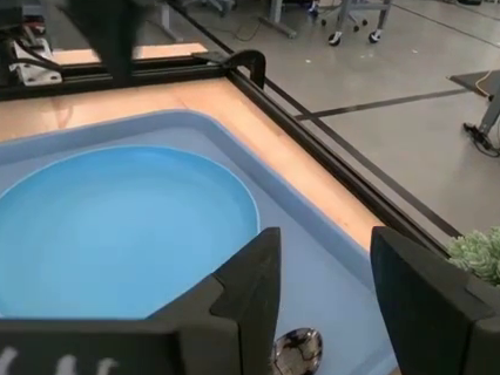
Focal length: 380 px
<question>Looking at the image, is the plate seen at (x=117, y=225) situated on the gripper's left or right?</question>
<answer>Left</answer>
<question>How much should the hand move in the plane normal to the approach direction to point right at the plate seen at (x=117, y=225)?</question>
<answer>0.186 m left, 0.128 m down</answer>
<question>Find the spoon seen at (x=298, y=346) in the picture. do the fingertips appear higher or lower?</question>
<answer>Higher</answer>
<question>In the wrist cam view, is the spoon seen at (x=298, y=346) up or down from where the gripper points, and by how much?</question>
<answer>0.170 m down</answer>
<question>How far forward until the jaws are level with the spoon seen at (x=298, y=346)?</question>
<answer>0.131 m</answer>
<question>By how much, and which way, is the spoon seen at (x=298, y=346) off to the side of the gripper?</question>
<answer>0.003 m left</answer>
